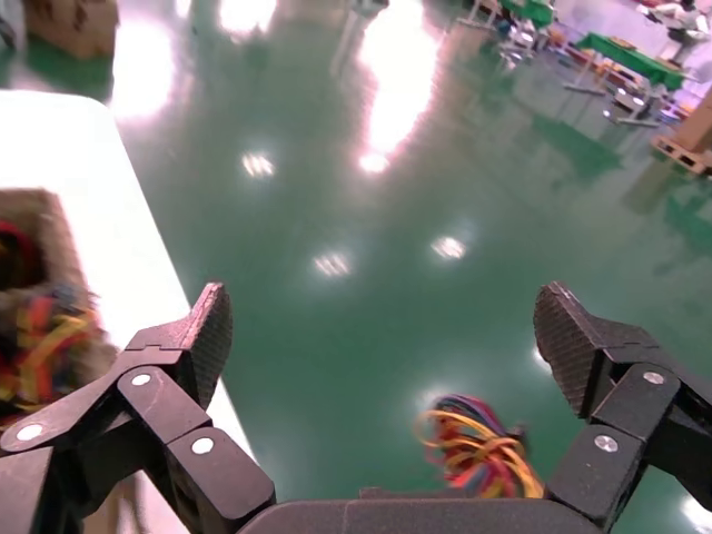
<question>How far away from the viewer does pixel 265,210 sit? Round it.</question>
<answer>197 cm</answer>
<question>Let me check the distance from pixel 37,67 to pixel 265,210. Round it.</question>
<answer>132 cm</answer>
<question>How much farther from the viewer is pixel 37,67 than pixel 279,309? Round it.</question>
<answer>60 cm</answer>
